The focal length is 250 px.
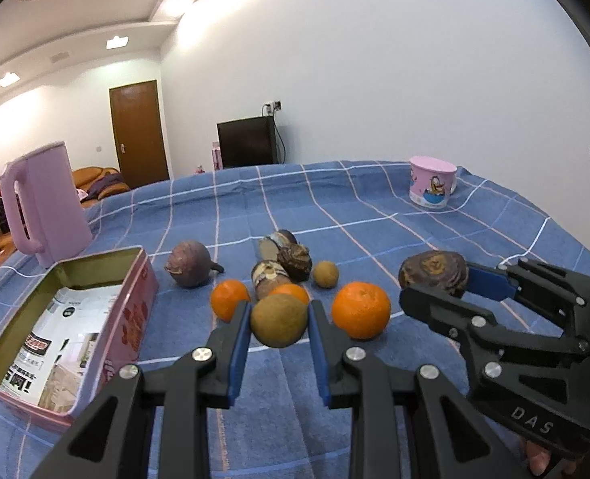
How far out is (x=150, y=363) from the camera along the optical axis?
15.0 cm

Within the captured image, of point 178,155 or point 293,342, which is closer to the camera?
point 293,342

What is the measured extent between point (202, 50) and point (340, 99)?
6.651 feet

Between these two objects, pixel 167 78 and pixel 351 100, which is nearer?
pixel 351 100

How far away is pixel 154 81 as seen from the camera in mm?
3148

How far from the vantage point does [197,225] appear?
0.389 m

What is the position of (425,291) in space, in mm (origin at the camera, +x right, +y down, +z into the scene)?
(66, 26, 109)

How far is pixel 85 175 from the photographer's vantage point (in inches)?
102.68

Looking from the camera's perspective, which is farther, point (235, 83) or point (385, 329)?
point (235, 83)

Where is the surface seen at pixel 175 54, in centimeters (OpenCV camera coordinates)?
(-169.2, -274.7, 254.1)

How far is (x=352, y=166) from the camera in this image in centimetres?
50.1

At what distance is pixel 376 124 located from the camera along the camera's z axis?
3.749ft

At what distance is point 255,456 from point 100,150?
176.18 inches

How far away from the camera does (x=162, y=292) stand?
23.1 centimetres

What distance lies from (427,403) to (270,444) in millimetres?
99

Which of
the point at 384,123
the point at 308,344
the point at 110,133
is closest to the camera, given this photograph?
the point at 308,344

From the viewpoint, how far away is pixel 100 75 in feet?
7.849

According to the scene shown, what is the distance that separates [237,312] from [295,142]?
5.563ft

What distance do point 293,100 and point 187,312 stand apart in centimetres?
164.7

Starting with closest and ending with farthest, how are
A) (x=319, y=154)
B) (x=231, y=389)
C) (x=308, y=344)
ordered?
(x=231, y=389) → (x=308, y=344) → (x=319, y=154)

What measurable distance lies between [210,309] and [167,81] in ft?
14.218

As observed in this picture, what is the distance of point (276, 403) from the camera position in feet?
0.422

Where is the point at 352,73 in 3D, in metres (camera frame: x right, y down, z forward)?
(0.327, -0.909, 1.099)
